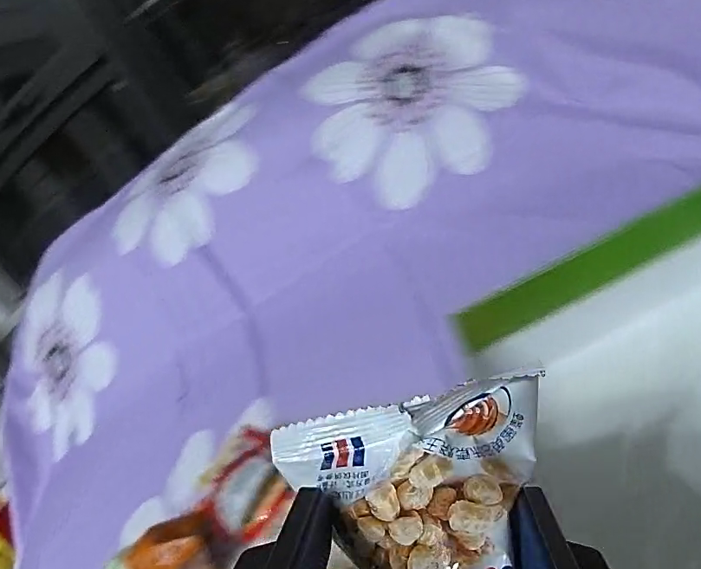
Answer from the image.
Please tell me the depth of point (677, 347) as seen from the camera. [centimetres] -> roughly 25.9 centimeters
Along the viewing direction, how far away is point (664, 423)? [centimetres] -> roughly 23.2 centimeters
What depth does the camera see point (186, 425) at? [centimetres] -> roughly 49.4 centimeters
